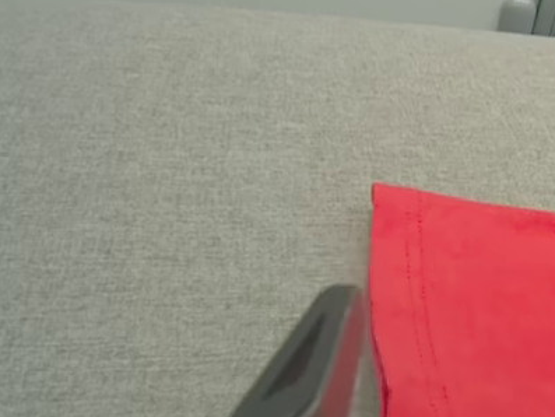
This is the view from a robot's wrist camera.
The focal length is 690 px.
| depth margin pixel (158, 244) over pixel (319, 354) | 6.2 inches |
| pixel (533, 367) observed depth | 7.2 inches |
| viewer distance to pixel (32, 193) | 10.5 inches |
| closer to viewer pixel (427, 335) vs pixel (241, 309) | Pixel (427, 335) |
| pixel (58, 392) depth (from camera) | 8.1 inches |
| pixel (533, 367) ↔ pixel (241, 309) distance | 3.7 inches |
